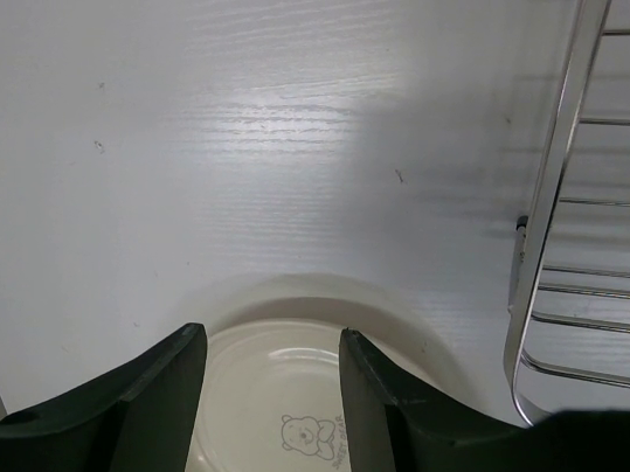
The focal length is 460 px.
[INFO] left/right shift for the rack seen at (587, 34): right by 12.6 centimeters
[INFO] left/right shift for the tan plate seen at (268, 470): left by 0.8 centimeters
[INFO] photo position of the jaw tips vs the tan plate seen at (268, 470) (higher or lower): higher
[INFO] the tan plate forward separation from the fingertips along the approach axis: 2.4 centimeters
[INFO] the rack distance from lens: 18.3 centimeters
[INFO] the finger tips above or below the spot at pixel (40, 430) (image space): above
